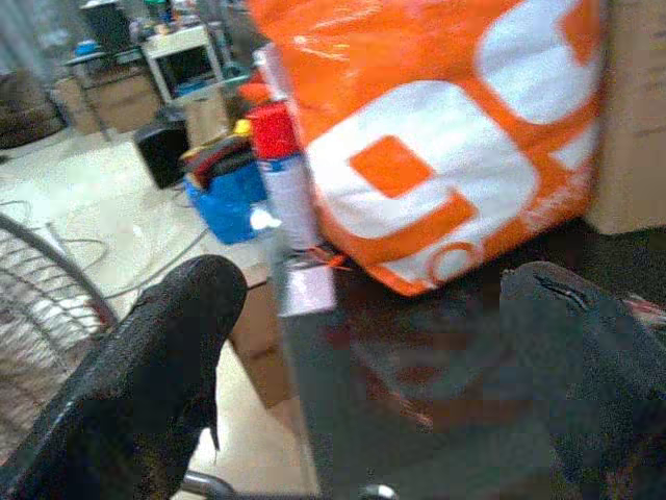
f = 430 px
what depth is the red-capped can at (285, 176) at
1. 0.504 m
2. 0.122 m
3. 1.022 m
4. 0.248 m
1
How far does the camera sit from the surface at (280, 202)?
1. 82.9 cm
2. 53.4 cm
2
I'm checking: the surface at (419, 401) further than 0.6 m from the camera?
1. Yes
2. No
2
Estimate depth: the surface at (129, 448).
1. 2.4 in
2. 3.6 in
1
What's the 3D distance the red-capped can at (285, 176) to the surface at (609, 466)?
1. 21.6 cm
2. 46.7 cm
2
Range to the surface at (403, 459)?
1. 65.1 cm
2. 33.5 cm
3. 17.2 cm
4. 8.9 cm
2
